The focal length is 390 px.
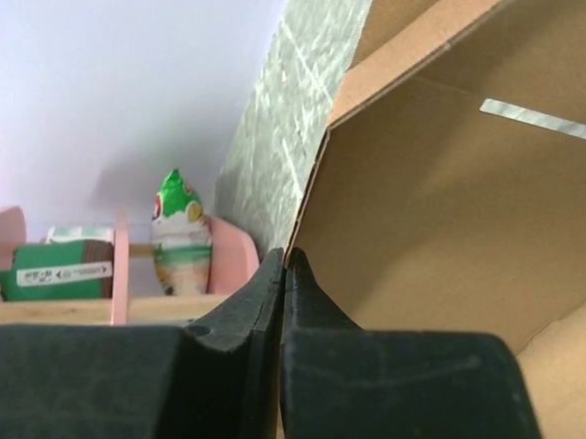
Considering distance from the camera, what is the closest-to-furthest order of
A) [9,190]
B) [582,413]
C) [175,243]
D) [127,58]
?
1. [582,413]
2. [127,58]
3. [175,243]
4. [9,190]

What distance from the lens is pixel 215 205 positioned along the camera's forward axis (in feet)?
2.769

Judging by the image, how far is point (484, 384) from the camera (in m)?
0.031

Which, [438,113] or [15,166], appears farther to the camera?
[15,166]

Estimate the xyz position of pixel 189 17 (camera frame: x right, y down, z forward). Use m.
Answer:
(-0.144, -0.280, 0.539)

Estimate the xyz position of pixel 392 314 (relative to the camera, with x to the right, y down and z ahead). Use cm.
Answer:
(4.7, 4.4, 18.3)

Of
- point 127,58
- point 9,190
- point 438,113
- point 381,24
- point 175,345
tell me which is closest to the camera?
point 175,345

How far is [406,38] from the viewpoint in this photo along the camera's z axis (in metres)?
0.094

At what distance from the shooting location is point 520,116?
131mm

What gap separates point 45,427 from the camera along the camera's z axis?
0.030 m

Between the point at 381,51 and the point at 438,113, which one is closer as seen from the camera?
the point at 381,51

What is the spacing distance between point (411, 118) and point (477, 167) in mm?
35

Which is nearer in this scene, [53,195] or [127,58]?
[127,58]

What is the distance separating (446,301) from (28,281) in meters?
0.478

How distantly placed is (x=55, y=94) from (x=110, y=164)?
0.178 m

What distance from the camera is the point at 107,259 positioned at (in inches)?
20.52

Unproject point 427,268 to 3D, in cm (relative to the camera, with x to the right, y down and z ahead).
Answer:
(5.9, 2.2, 17.0)

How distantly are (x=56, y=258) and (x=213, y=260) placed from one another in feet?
0.892

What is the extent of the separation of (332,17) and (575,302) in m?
0.359

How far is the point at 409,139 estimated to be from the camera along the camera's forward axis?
0.135 m

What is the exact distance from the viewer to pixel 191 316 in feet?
1.640

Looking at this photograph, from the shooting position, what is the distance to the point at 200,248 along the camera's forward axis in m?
0.711

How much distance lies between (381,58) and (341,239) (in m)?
0.076
